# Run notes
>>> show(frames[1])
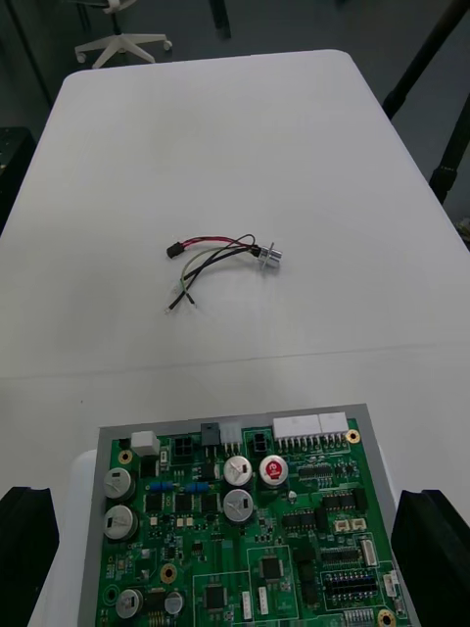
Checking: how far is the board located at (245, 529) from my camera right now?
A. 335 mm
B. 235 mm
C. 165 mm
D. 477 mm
B.
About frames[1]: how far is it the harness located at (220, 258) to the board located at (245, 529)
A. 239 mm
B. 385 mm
B.
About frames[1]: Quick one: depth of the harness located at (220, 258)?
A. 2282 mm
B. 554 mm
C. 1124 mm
B.
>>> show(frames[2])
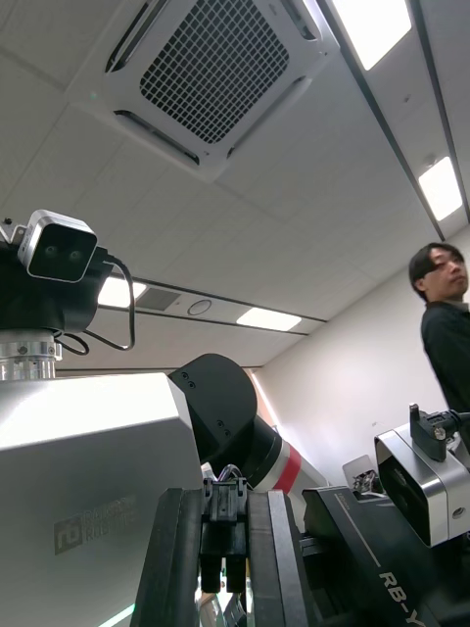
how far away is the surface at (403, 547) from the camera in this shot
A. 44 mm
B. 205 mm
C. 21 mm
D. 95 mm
B.
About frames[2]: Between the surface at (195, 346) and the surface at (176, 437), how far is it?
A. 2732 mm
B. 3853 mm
B.
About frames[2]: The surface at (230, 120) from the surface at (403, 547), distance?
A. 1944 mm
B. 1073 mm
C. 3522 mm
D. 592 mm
A.
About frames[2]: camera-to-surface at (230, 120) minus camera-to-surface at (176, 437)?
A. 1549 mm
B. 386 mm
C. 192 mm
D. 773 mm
A.
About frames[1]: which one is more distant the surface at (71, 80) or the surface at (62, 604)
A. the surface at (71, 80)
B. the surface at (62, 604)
A.
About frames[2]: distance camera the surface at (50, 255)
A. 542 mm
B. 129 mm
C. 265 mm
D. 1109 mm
C.
